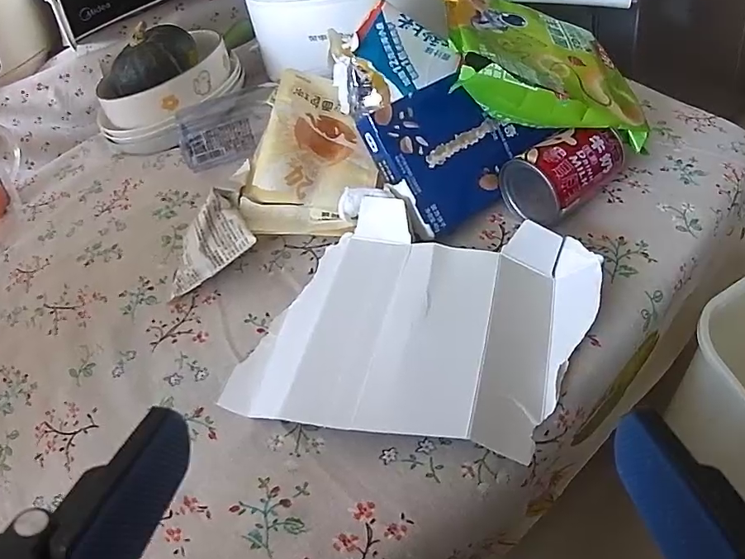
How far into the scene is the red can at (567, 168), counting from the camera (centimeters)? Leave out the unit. 30.8
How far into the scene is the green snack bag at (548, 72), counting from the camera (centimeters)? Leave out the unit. 32.7
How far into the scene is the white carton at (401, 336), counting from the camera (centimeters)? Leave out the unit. 26.6
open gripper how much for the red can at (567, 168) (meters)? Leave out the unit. 0.046
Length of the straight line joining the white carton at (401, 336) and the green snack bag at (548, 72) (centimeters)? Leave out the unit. 21.0
